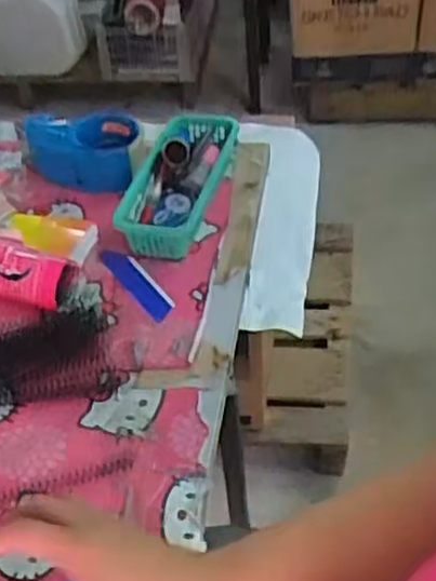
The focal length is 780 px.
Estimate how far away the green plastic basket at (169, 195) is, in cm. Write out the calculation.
Endpoints: (205, 114), (141, 257)
True size ≈ 18.2 cm
Size in the image = √((205 − 141)² + (257 − 114)²) = 157 px
Distance from the camera = focal length × true size / size in the image = 780 × 18.2 / 157 = 90.4 cm
